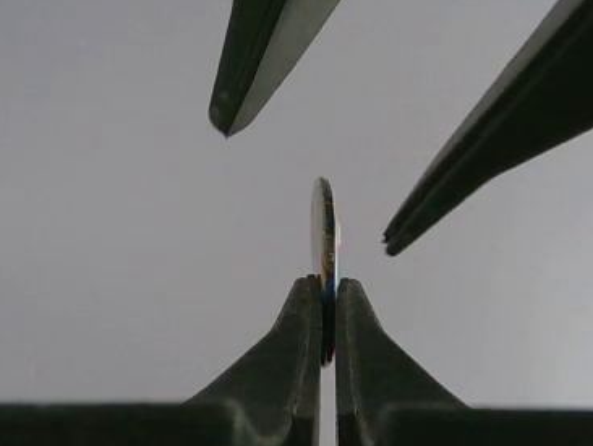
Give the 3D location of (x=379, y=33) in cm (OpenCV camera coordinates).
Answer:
(8.3, -18.7, 62.1)

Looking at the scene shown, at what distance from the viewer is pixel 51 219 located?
0.645m

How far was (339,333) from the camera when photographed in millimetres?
105

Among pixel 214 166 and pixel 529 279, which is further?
pixel 529 279

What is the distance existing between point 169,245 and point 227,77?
572 mm

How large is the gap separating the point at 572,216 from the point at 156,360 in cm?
50.8

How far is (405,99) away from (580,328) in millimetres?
392

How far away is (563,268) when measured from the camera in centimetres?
74.6

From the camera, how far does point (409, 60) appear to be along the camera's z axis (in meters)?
0.639

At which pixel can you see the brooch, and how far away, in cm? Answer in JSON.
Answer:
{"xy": [323, 237], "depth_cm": 13.5}

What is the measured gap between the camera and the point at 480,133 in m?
0.110

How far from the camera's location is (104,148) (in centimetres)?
62.2

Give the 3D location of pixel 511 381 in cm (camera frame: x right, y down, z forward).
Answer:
(28.2, 20.8, 82.2)

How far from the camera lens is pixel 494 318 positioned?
765mm

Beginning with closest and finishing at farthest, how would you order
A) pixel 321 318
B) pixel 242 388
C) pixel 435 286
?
pixel 242 388, pixel 321 318, pixel 435 286

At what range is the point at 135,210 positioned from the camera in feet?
2.156

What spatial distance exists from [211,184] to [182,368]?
238mm

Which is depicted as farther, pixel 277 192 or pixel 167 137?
pixel 277 192
